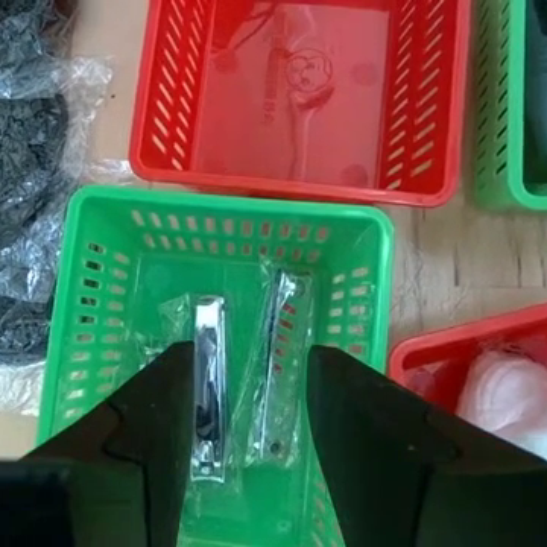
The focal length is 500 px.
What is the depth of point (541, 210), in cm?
16.3
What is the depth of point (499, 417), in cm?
16.2
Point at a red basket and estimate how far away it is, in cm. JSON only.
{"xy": [300, 99], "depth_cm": 23.0}
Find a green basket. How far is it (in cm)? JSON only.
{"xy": [161, 245], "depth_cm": 21.4}
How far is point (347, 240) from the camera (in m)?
0.185
